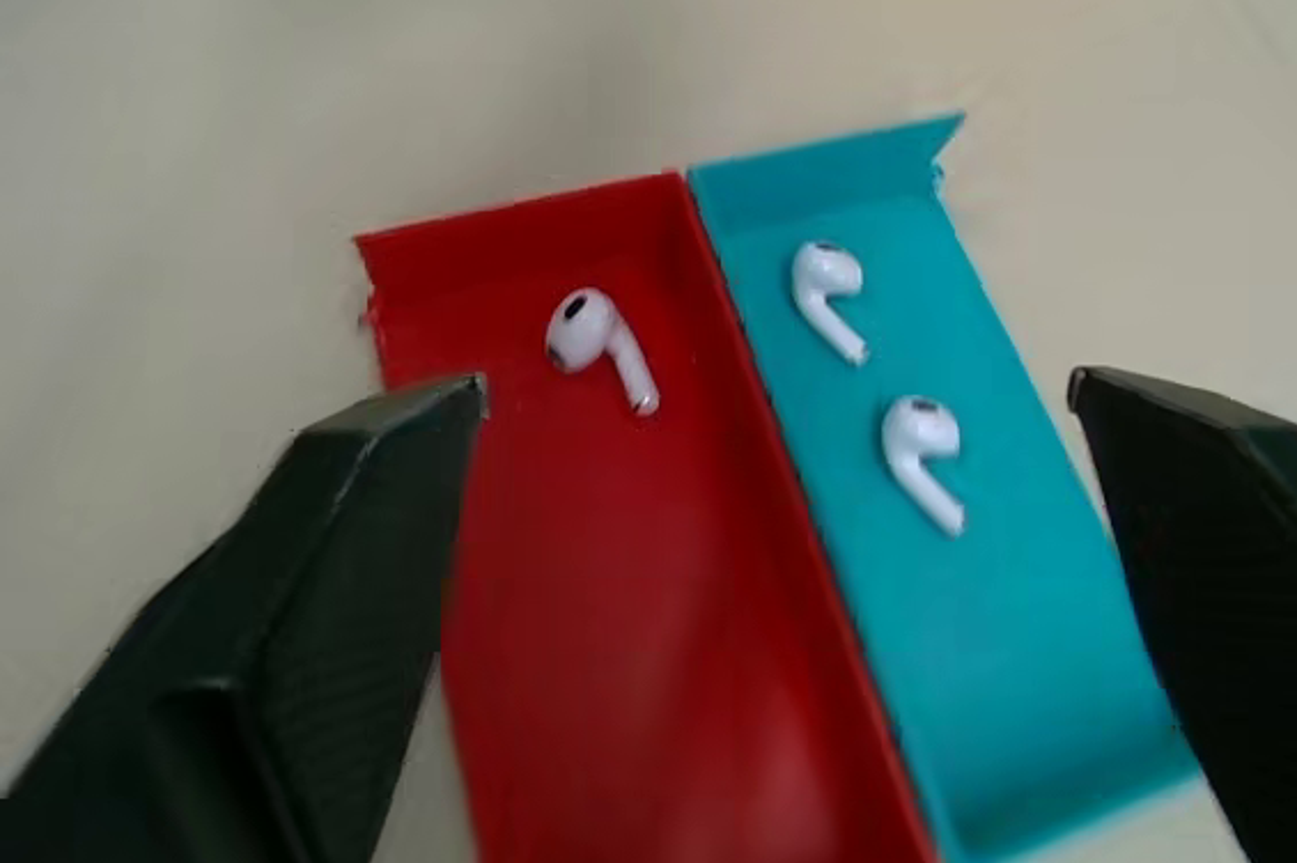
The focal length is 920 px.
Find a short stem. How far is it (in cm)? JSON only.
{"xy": [630, 370], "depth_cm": 22.0}
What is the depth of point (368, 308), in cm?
22.3
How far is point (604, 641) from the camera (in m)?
0.20
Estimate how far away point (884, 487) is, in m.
0.22
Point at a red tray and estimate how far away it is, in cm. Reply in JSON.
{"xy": [623, 574], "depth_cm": 20.5}
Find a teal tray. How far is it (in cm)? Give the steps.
Position in the image: (988, 554)
Endpoints: (822, 143), (1072, 829)
Size in pixels = √((1072 − 822)² + (829 − 143)²) = 730 px
True size ≈ 16.1 cm
Distance = focal length × true size ÷ size in pixels = 920 × 16.1 ÷ 730 = 20.3 cm
